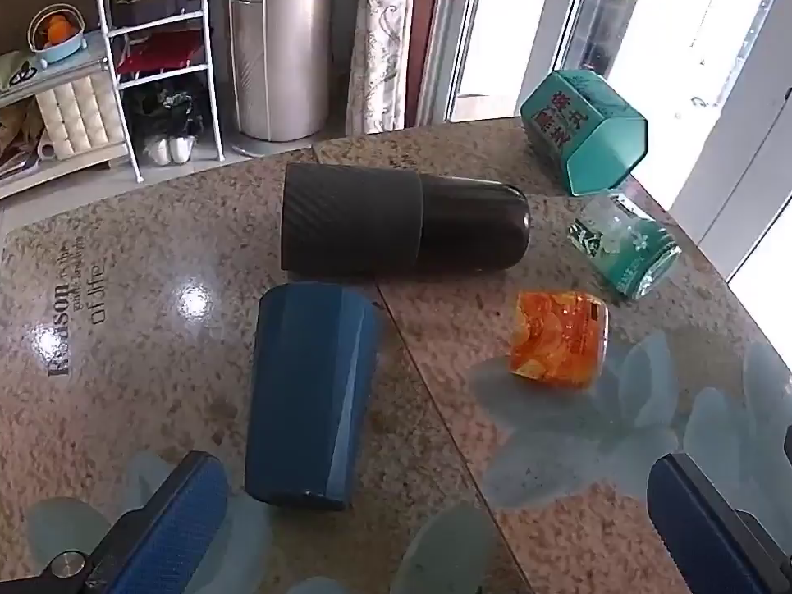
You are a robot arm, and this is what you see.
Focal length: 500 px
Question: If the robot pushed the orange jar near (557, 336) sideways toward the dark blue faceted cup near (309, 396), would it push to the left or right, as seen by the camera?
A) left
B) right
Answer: A

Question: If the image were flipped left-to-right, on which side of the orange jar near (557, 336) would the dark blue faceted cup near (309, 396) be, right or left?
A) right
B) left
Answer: A

